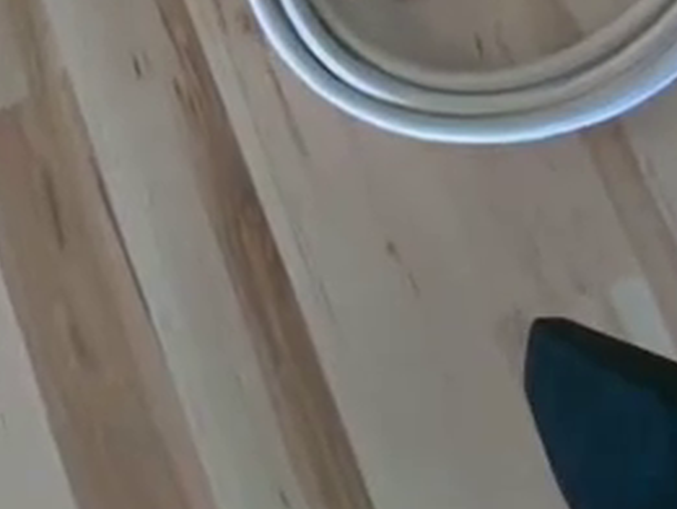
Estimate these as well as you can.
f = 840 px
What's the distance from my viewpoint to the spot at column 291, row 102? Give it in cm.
Approximately 25 centimetres.
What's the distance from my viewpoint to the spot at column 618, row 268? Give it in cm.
Approximately 24 centimetres.
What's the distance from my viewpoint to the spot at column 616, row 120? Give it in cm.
Approximately 24 centimetres.
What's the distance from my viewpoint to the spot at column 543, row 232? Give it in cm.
Approximately 24 centimetres.
